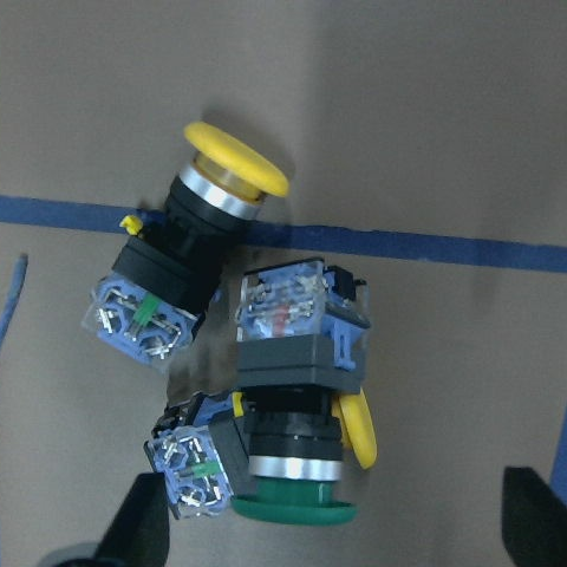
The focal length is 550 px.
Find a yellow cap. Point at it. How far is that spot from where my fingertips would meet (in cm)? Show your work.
Where the fingertips would meet: pixel (330, 482), depth: about 16.0 cm
Yellow cap: pixel (222, 148), depth: about 16.7 cm
Ahead = object depth - fingertip depth = 16.7 - 16.0 = 0.7 cm
Right of the fingertips: about -3.2 cm
Down from the fingertips: about -9.9 cm
Distance = sqrt(ahead^2 + right^2 + down^2) = sqrt(0.7^2 + (-3.2)^2 + (-9.9)^2) = 10.4 cm
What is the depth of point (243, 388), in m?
0.18
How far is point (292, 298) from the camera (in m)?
0.17
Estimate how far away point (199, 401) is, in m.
0.21
